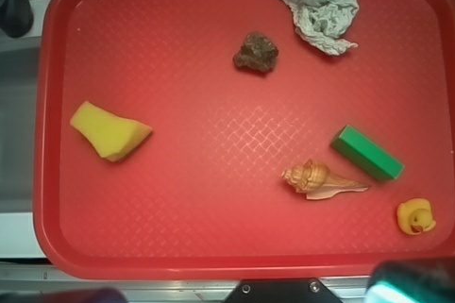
- How about the duck, does it exceed 43 mm across?
- No
